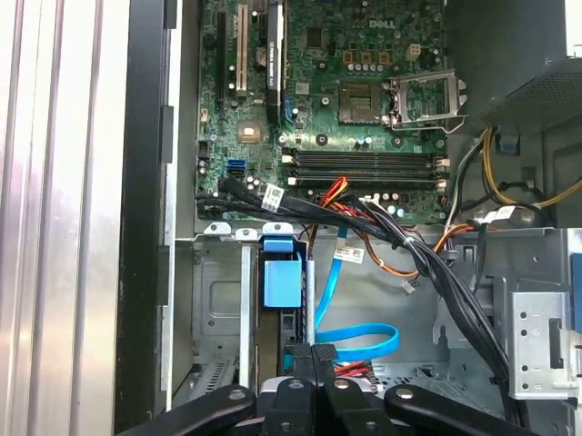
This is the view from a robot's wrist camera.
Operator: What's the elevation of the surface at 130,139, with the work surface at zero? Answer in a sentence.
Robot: The surface at 130,139 is 17.5 centimeters above the work surface.
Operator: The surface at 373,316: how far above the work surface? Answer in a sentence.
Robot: Relative to the work surface, the height of the surface at 373,316 is 0.0 centimeters.
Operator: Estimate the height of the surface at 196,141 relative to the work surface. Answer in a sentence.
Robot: The surface at 196,141 is 2.0 centimeters above the work surface.
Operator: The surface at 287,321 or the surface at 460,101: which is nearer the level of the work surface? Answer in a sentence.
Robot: Of the surface at 287,321 and the surface at 460,101, the surface at 460,101 is lower.
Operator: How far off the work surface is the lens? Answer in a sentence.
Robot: The lens's height over the work surface is 36.3 centimeters.
